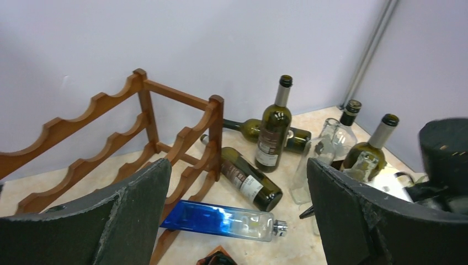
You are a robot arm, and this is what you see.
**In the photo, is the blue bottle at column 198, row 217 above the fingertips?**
No.

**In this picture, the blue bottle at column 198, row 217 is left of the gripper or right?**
Left, as far as I can tell.

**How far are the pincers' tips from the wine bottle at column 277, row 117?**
The fingertips are 446 mm from the wine bottle at column 277, row 117.

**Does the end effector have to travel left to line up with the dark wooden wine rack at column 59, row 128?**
yes

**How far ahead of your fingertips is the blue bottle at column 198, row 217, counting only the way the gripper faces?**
The blue bottle at column 198, row 217 is 104 mm ahead.

